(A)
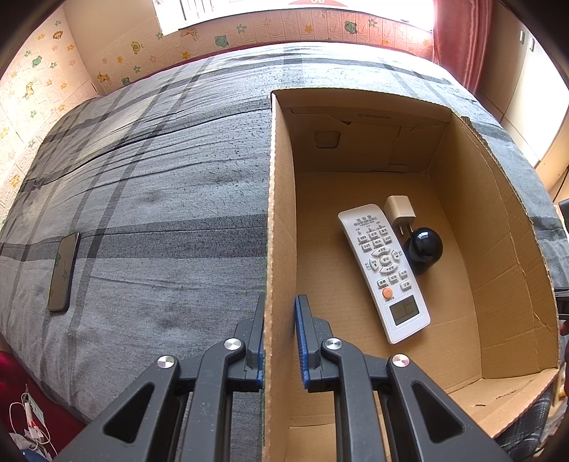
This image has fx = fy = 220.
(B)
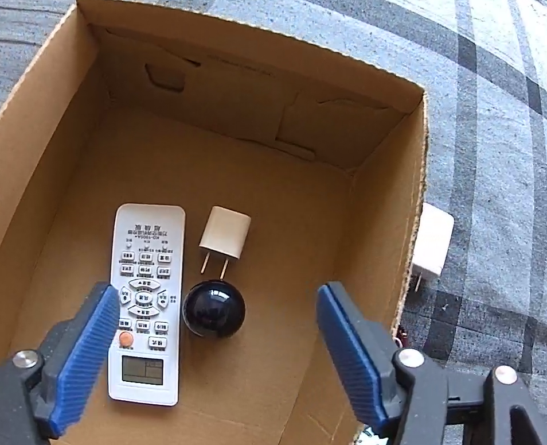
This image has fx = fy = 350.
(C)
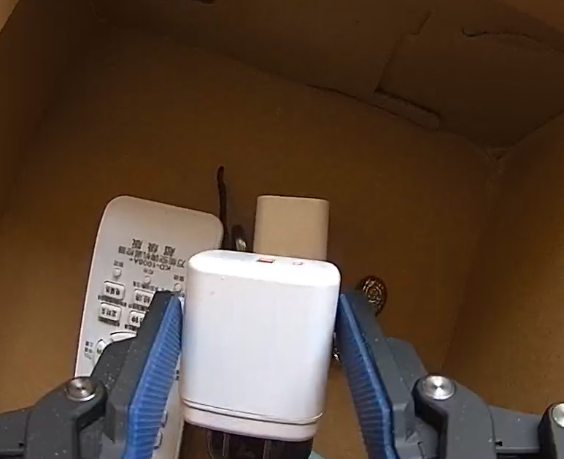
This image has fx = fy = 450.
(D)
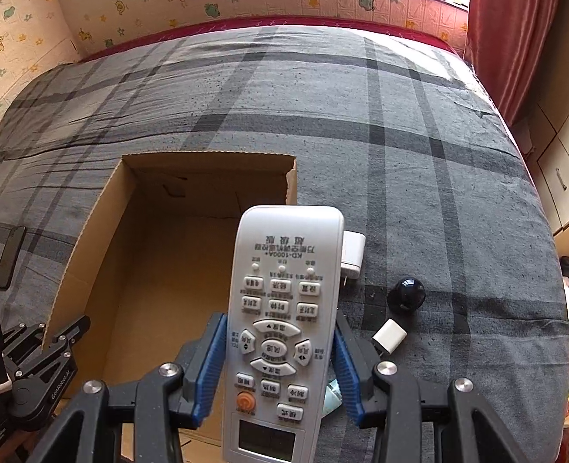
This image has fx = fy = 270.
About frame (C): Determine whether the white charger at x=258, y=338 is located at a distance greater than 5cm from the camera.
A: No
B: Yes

B

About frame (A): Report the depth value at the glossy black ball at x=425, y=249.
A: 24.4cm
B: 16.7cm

B

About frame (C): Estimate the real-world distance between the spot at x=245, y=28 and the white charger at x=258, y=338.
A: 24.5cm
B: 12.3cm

B

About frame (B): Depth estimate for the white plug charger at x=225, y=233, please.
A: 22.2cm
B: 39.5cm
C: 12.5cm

A

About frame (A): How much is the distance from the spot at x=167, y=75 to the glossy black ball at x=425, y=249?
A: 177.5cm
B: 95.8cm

B

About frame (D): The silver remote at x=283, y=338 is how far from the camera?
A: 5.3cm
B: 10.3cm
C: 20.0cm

B

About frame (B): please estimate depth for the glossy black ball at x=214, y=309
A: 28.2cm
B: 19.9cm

B

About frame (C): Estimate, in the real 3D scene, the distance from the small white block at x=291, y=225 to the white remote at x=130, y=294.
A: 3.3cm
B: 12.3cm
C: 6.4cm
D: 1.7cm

C

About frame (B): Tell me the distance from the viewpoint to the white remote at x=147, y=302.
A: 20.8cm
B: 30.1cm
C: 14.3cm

A

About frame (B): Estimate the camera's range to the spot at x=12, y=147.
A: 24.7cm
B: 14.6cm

B

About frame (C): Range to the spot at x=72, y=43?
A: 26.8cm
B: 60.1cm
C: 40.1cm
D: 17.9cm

D

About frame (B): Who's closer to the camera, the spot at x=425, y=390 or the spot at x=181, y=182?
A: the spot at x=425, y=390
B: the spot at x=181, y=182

A

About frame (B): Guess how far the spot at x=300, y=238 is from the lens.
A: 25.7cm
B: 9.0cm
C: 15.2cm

A

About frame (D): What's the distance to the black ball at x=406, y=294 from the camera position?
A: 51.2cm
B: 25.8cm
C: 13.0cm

B

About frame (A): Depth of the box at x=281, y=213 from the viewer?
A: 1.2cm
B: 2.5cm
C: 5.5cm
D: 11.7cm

D

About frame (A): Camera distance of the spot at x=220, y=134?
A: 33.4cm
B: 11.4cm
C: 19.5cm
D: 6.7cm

A

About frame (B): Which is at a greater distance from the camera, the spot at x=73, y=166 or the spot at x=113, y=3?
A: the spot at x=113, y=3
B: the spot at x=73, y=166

B

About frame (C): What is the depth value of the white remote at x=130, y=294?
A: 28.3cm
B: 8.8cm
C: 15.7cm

C

